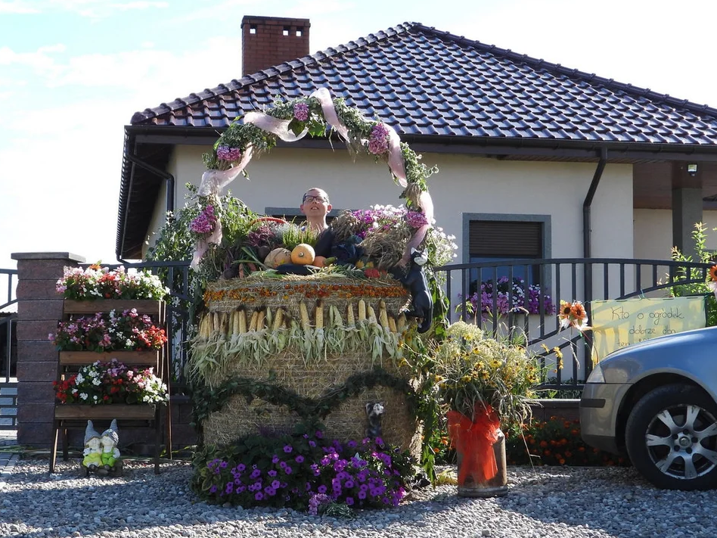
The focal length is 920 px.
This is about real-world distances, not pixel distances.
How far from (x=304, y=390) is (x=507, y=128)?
273 inches

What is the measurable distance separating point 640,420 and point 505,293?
562cm

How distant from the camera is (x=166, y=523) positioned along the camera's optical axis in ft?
16.6

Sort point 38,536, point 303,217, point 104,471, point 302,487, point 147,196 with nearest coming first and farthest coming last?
point 38,536 → point 302,487 → point 104,471 → point 303,217 → point 147,196

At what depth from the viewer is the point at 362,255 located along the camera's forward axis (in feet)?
21.5

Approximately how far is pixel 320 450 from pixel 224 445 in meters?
0.78

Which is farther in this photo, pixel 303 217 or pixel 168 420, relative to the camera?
pixel 303 217

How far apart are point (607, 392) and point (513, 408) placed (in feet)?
3.07

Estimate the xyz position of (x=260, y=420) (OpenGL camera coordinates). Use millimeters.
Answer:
(-641, -990, -6004)

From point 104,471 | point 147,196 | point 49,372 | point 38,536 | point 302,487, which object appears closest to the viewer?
point 38,536

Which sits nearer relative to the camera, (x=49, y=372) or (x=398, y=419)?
(x=398, y=419)

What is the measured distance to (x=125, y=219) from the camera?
1815 centimetres

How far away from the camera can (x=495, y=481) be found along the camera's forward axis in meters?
5.97

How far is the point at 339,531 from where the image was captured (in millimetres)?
4952

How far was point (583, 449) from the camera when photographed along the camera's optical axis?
7.54 m

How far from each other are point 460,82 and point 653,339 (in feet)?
26.4

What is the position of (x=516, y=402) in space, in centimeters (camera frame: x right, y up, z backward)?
(103, -87, -596)

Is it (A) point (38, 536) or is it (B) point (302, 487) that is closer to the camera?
(A) point (38, 536)

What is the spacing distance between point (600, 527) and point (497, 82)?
9.96 meters

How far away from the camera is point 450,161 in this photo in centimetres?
1212

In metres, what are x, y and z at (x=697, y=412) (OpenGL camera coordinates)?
(2.25, -0.95, -6.06)

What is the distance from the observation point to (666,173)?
1299 centimetres

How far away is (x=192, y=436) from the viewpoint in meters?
7.93
